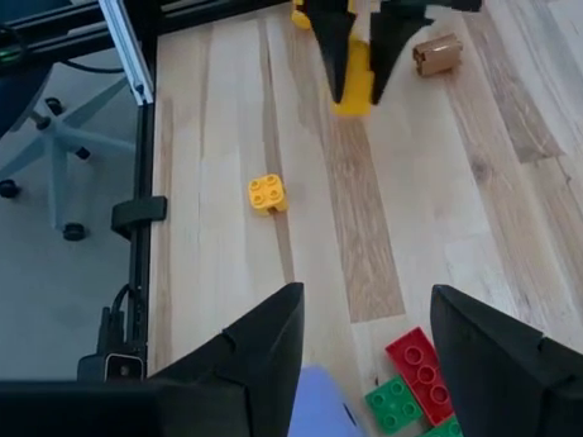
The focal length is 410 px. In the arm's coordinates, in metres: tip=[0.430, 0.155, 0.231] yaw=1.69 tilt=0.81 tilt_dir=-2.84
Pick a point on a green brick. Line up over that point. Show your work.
Green brick: pixel (390, 400)
Going straight down, the gripper lands at: (398, 375)
Error right in the image ≈ -0.008 m
Error up in the image ≈ -0.017 m
Image right, in the arm's axes = (cos(yaw), sin(yaw)) = (cos(1.69), sin(1.69)) = (-0.119, 0.993)
Image up, in the arm's axes = (-sin(yaw), cos(yaw)) = (-0.993, -0.119)
Move = error right × image right + error up × image up = -0.008 × (-0.119, 0.993) + (-0.017) × (-0.993, -0.119) = (0.018, -0.006) m
Goal = tip + move = (0.430, 0.155) + (0.018, -0.006) = (0.448, 0.149) m
Distance to move = √(0.018² + (-0.006)²) = 0.019 m
Lined up before the move (within 0.02 m)? 0.019 < 0.02, so yes
